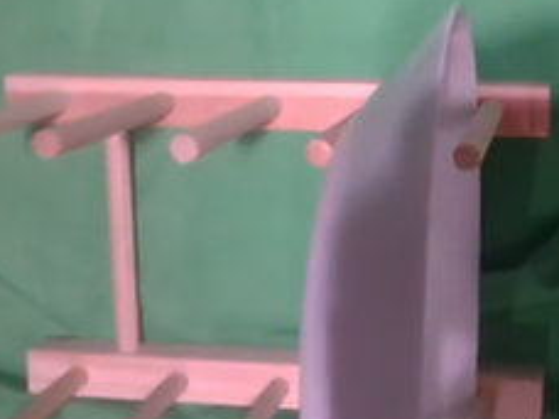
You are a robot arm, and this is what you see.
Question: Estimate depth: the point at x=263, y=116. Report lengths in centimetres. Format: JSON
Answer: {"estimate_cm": 41}

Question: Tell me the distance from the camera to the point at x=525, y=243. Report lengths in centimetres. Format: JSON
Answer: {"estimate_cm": 42}

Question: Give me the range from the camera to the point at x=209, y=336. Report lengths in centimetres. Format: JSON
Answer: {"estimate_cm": 47}

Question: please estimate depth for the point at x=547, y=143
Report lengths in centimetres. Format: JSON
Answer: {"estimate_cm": 41}

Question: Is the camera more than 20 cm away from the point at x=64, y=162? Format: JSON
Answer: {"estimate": true}

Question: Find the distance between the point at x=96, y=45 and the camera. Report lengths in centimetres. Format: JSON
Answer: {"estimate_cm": 45}

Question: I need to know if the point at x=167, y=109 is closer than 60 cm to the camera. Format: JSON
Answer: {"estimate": true}

